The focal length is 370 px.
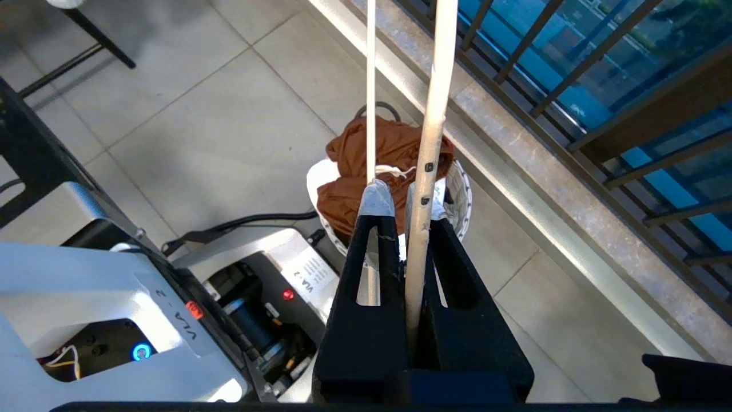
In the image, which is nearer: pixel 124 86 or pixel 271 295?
pixel 271 295

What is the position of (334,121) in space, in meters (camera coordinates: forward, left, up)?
(1.273, 0.118, 0.287)

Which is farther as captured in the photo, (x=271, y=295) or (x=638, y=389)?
(x=638, y=389)

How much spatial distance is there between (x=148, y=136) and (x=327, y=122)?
0.598 meters

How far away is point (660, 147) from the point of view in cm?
79.2

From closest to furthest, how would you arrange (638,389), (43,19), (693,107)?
(693,107), (638,389), (43,19)

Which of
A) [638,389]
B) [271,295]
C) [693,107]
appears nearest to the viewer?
[693,107]

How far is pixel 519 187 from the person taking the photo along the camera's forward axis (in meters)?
1.093

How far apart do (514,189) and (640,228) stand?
33.0cm

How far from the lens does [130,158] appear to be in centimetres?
121.2

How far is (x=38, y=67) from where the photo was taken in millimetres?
1260

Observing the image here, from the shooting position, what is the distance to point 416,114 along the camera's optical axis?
1230 mm

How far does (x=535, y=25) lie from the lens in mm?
767

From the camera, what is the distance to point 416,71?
3.432ft

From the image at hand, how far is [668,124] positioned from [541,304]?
644mm

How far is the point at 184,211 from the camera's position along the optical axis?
1182 millimetres

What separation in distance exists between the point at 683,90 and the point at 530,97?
0.345m

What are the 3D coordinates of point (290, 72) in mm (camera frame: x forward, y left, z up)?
(1307, 277, 469)

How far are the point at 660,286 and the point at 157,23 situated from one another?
175.9 centimetres

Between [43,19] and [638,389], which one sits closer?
[638,389]

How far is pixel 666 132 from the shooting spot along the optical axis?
2.430 ft

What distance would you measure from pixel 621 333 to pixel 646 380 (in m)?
0.152

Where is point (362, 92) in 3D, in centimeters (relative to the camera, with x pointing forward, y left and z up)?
(130.3, 2.1, 39.6)
